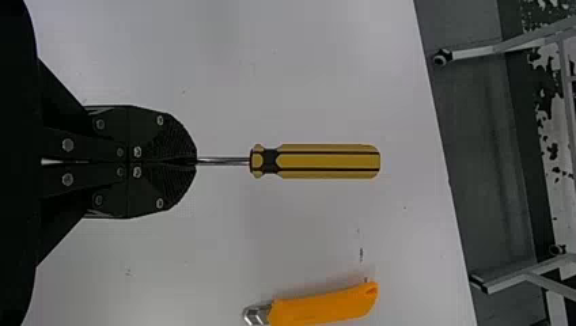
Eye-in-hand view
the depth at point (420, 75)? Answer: 35.4 cm
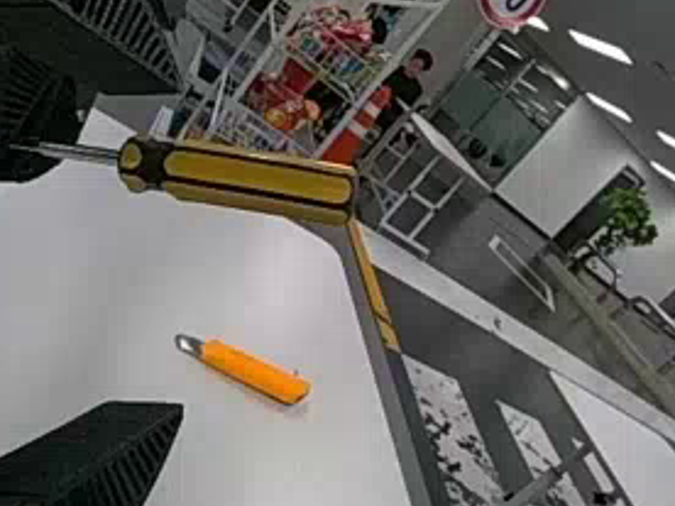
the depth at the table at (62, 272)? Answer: 52.3 cm
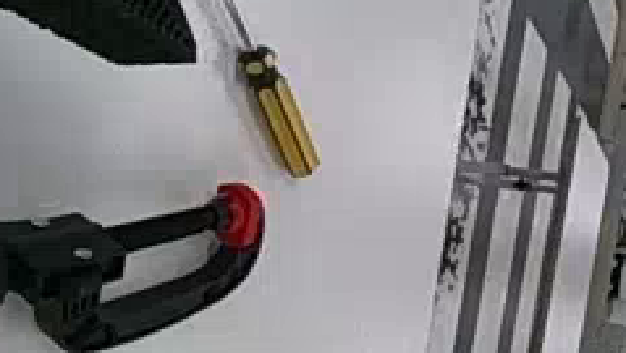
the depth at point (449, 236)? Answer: 255.2 cm
